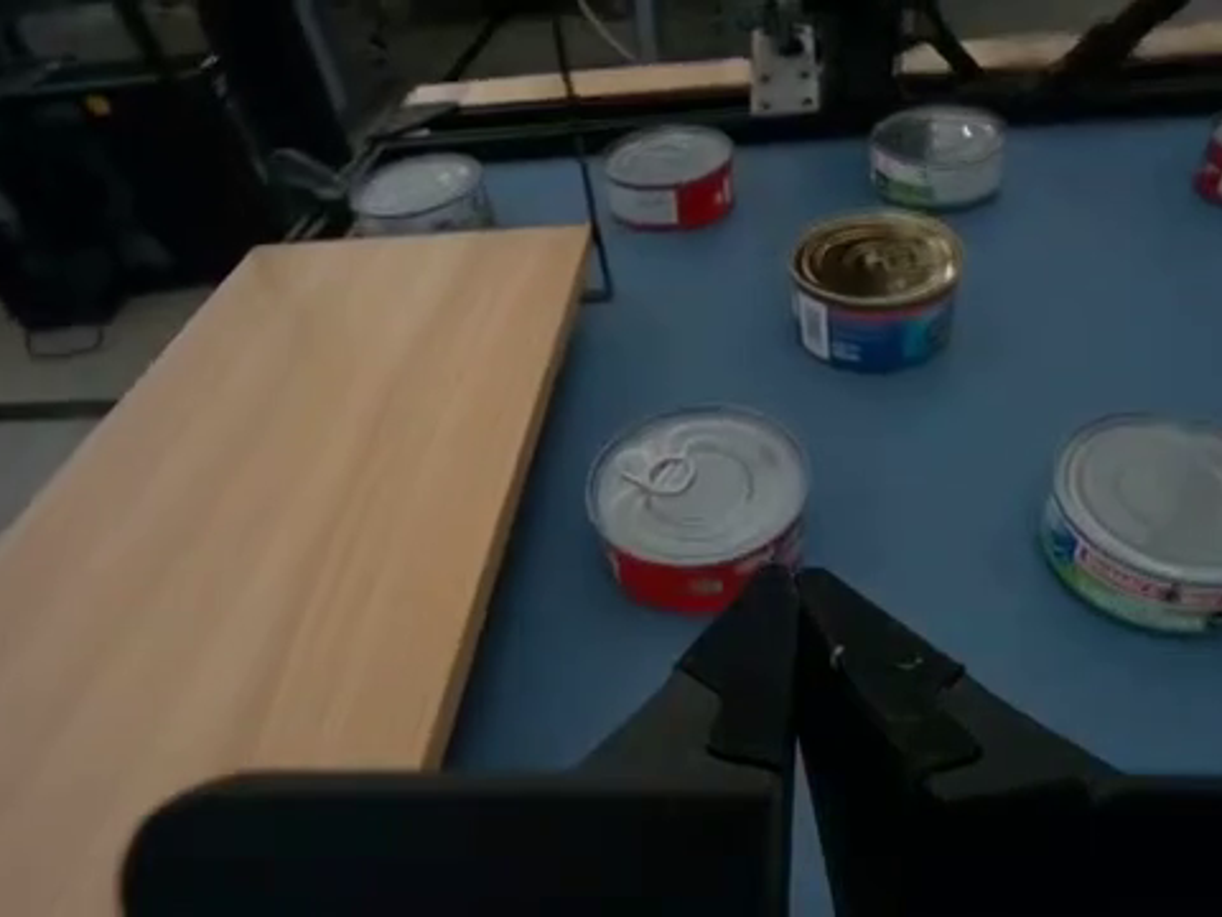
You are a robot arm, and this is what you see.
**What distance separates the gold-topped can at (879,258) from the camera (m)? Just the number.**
0.403

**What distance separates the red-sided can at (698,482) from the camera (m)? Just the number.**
0.318

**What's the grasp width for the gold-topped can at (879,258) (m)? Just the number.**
0.074

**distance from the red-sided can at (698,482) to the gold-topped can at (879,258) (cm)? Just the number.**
16.1

